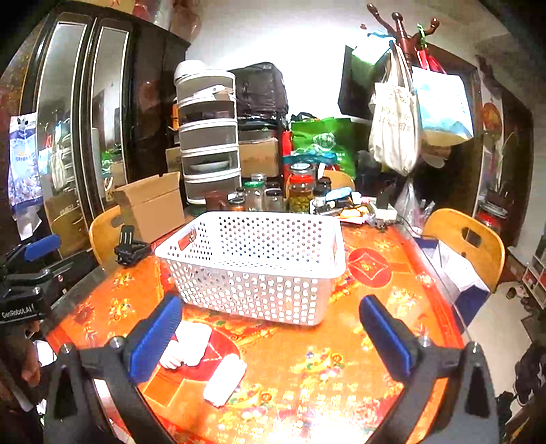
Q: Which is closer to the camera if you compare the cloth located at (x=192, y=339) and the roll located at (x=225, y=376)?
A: The roll.
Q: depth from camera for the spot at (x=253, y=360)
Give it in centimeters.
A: Approx. 26.9cm.
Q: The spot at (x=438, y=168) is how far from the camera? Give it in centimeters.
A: Approx. 76.4cm.
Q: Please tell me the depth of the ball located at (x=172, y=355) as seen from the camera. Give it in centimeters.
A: Approx. 23.4cm.
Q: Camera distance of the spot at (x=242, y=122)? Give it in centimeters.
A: Approx. 105.2cm.
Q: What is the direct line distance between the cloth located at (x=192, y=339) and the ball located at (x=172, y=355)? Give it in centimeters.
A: Approx. 4.6cm.
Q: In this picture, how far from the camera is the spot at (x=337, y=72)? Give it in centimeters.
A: Approx. 114.5cm.
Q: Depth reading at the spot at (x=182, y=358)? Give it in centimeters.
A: Approx. 24.3cm.
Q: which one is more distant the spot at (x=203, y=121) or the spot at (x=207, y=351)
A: The spot at (x=203, y=121).
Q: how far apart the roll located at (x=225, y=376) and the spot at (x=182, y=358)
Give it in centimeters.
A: Approx. 7.5cm.
